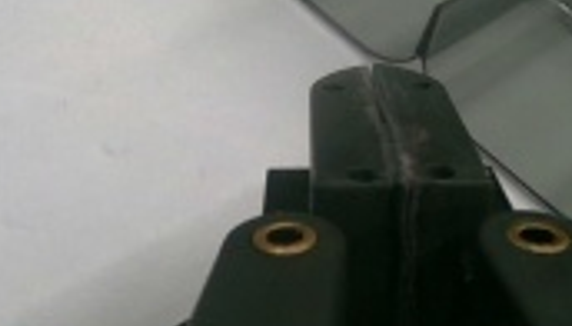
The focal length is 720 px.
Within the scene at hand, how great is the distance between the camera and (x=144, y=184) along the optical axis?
145 mm

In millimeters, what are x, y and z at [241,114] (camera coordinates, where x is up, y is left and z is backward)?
(11, 10, -160)

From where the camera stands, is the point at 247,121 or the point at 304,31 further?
the point at 304,31

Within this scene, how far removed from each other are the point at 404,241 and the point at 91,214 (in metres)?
0.08

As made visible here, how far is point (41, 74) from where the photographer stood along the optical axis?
0.16m

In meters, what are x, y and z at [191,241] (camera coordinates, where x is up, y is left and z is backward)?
(-0.015, 0.018, -0.139)

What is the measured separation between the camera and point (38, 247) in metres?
0.13

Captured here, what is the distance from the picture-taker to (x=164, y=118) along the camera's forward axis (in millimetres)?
156

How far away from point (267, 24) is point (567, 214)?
0.08 meters

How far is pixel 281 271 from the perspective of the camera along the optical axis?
0.07 metres

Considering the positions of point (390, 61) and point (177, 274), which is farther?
point (390, 61)

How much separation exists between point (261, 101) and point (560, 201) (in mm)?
70

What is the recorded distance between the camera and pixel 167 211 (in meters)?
0.14

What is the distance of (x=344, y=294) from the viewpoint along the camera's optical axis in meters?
0.07

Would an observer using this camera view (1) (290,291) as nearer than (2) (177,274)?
Yes

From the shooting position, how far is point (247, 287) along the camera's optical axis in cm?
6.9

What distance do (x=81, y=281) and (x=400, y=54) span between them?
89mm

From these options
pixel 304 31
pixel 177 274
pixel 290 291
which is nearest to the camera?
pixel 290 291

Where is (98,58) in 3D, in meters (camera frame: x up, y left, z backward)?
(0.023, 0.041, -0.163)

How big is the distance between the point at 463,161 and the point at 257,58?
93 mm

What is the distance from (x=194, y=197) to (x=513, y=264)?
0.09 meters

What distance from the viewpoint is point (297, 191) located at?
0.09 meters

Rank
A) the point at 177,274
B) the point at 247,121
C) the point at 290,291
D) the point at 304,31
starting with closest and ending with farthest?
the point at 290,291 → the point at 177,274 → the point at 247,121 → the point at 304,31
